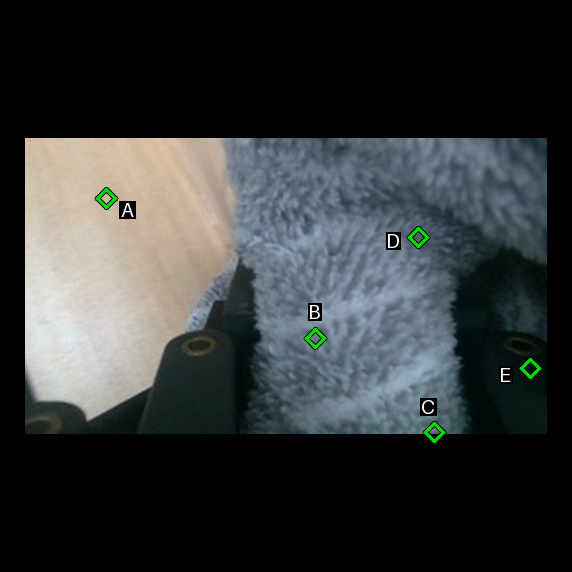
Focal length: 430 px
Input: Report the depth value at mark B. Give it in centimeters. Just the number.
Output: 7.1
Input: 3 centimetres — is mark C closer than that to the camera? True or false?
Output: false
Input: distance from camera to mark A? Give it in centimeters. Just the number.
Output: 16.9
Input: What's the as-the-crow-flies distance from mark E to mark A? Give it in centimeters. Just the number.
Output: 15.8
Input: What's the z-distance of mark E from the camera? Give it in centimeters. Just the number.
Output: 6.6
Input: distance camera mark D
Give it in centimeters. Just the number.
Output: 7.0
